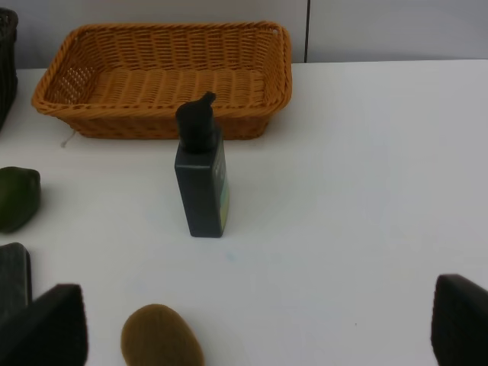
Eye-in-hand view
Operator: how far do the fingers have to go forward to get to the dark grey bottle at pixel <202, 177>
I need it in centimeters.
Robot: roughly 26.2 cm
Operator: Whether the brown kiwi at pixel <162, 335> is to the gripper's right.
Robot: no
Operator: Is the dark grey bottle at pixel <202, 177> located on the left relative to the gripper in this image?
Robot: yes
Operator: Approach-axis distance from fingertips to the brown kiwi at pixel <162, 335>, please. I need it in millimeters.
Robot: roughly 187 mm
